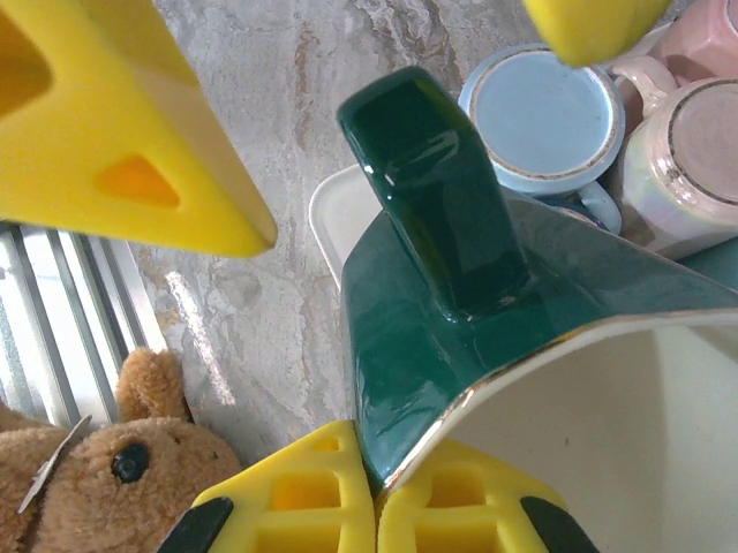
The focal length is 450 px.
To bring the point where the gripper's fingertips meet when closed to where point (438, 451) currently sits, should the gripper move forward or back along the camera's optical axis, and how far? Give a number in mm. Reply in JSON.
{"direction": "back", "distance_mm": 17}

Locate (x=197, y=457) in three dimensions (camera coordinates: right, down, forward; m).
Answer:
(-0.107, 0.112, 0.276)

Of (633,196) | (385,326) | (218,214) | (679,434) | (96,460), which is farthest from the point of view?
(633,196)

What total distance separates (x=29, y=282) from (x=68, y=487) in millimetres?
214

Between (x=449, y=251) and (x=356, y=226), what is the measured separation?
29.6 centimetres

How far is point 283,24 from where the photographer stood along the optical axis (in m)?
0.404

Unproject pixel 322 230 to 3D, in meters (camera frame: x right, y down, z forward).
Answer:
(-0.038, -0.036, 0.356)

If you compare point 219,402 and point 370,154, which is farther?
point 219,402

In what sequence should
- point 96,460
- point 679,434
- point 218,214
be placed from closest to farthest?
point 218,214 < point 679,434 < point 96,460

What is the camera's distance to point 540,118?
0.905ft

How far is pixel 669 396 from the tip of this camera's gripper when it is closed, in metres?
0.069

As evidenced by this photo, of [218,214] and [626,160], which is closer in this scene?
[218,214]

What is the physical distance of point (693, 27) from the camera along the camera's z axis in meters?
0.264

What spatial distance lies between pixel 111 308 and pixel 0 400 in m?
0.094

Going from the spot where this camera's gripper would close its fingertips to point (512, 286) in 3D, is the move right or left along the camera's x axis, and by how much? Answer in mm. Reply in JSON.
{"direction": "right", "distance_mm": 20}

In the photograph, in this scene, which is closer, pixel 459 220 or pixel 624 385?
pixel 459 220

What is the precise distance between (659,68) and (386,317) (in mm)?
277

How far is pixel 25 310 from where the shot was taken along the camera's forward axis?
36.5 centimetres

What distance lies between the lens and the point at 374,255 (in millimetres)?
112

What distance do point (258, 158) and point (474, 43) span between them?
0.210 meters

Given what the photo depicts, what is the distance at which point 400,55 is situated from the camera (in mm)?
388

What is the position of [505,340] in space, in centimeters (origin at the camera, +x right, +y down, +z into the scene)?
(1.9, 0.9, 6.3)

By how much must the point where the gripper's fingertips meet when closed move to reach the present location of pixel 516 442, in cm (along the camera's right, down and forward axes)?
(3.5, 0.6, 1.8)

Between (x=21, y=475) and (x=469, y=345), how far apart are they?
299mm

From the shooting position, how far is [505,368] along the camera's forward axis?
59mm

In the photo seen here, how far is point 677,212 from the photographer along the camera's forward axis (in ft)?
0.788

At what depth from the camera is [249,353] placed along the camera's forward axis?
1.130 ft
